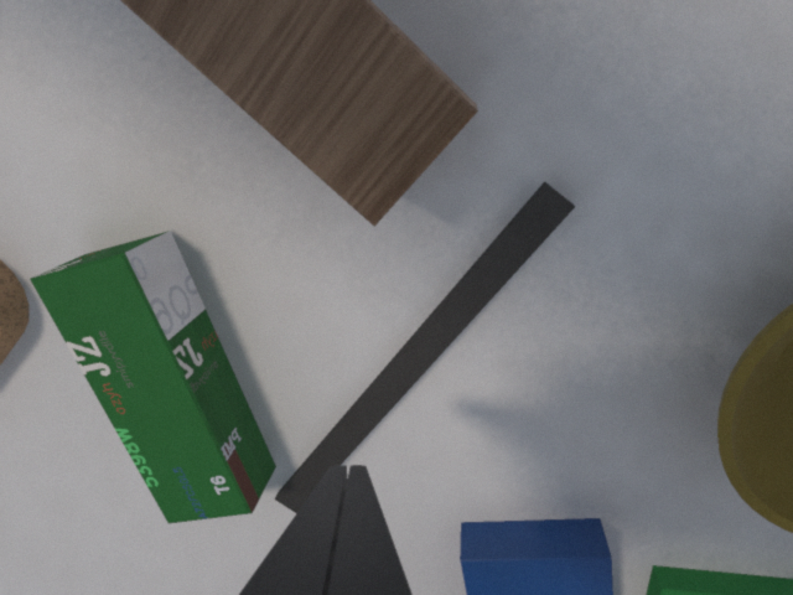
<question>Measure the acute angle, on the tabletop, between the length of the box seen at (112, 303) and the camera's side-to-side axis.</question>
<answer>74°.</answer>
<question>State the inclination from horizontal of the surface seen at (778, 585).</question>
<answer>90°.</answer>
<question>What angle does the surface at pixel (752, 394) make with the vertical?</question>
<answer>49°.</answer>
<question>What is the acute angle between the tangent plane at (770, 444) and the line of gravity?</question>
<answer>48°.</answer>
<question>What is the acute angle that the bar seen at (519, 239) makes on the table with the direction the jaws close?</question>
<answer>54°.</answer>
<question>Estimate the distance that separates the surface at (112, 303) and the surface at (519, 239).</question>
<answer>12.5 cm.</answer>
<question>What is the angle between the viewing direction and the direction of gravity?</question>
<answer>24°.</answer>
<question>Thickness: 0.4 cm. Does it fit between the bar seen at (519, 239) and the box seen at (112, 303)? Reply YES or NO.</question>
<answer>YES.</answer>
